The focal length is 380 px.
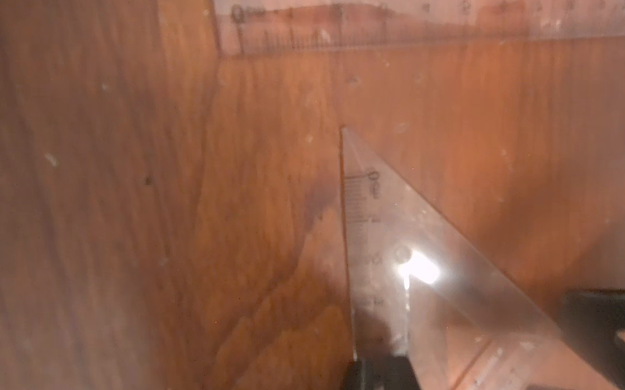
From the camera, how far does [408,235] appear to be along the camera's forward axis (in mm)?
95

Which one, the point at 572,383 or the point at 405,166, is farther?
the point at 572,383

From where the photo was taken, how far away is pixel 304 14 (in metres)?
0.077

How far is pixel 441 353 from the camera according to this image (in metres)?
0.106

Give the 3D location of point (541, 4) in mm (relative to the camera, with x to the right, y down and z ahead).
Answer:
(57, -44, 81)

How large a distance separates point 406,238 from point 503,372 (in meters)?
0.054

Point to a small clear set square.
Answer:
(420,276)

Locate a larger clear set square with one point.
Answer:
(377, 9)

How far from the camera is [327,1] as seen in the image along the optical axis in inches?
3.02

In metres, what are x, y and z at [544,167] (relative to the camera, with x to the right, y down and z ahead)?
(0.063, -0.007, 0.093)

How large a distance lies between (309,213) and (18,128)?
56mm

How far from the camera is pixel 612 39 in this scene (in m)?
0.085

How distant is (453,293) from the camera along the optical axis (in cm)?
10.1

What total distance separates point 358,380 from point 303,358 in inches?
0.68

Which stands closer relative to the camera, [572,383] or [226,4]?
[226,4]

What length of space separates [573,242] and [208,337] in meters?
0.100

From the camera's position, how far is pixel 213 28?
0.250ft

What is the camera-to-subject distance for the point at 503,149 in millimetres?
91
